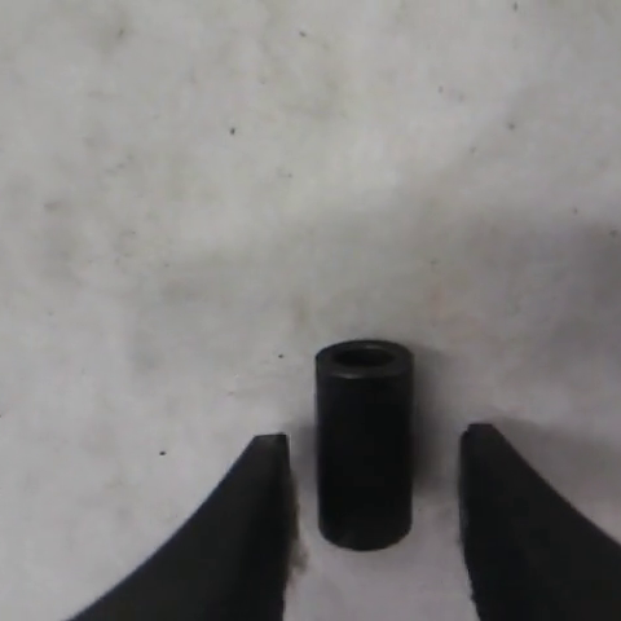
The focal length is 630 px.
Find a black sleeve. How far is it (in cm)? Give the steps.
Location: (364, 439)
Edges: (365, 340), (365, 550)
Size in pixels = 550 - 340 = 210 px
True size ~ 3.5 cm
Distance = focal length * true size / size in pixels = 630 * 3.5 / 210 = 10.5 cm
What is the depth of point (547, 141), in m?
0.105
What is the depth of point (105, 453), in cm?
13.0
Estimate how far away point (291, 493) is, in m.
0.115
